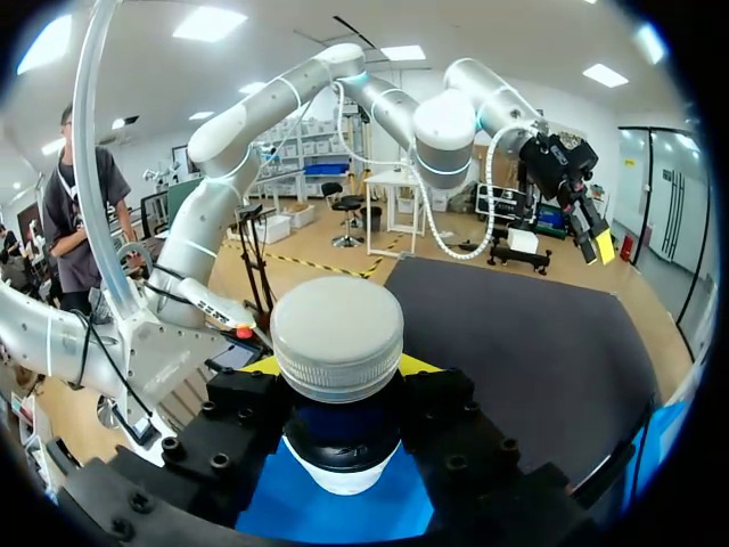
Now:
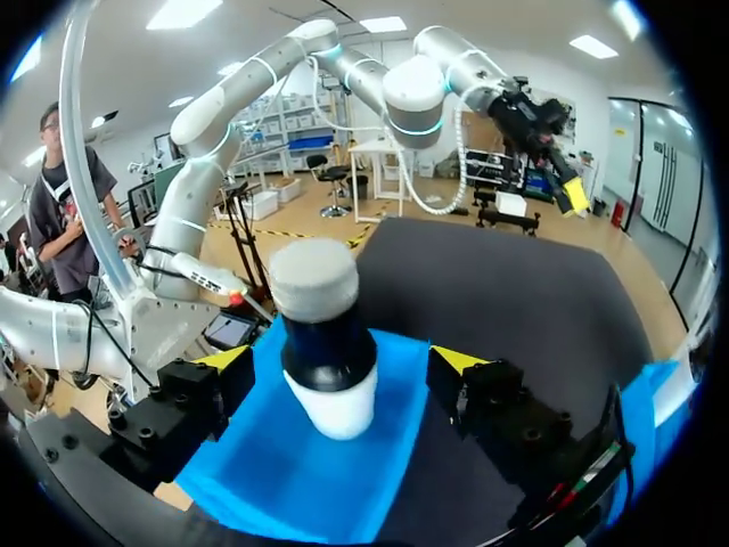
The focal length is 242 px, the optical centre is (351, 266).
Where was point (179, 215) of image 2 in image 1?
[190, 238]
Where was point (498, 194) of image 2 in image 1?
[510, 230]
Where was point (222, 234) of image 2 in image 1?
[232, 254]
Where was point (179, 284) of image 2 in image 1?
[184, 310]
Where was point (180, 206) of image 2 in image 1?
[192, 228]
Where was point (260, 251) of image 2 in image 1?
[269, 277]
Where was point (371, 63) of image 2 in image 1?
[399, 94]
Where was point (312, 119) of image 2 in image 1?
[329, 145]
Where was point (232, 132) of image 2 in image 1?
[251, 154]
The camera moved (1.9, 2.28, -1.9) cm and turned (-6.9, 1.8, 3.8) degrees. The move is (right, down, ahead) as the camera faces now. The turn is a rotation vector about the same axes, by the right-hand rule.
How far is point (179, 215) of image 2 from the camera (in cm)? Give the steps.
In image 1: (190, 238)
Lens distortion: too large to triangulate
Depth by eye ≈ 37.9 cm
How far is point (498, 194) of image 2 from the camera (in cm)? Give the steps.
In image 1: (510, 230)
Lens distortion: too large to triangulate
Depth by eye ≈ 206.9 cm
